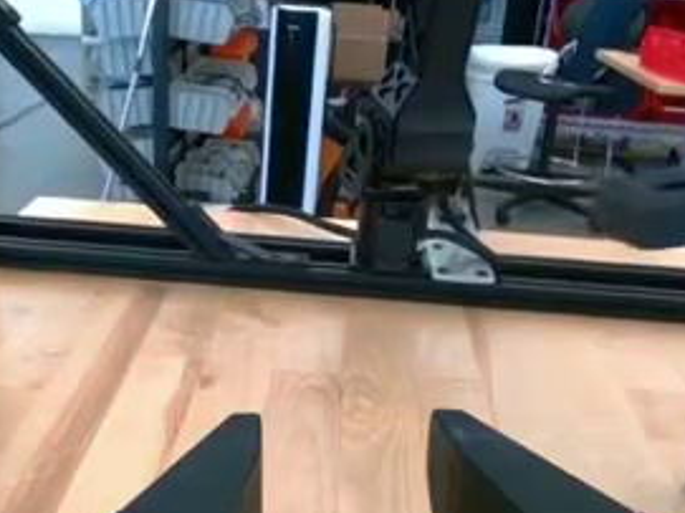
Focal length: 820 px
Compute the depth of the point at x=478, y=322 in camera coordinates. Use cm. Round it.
about 62 cm
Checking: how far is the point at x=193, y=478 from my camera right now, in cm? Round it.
about 8 cm
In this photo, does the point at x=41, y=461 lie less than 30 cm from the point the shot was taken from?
no
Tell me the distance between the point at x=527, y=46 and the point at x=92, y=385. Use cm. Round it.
about 365 cm
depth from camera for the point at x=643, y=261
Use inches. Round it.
about 30 in
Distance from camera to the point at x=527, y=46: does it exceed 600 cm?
no
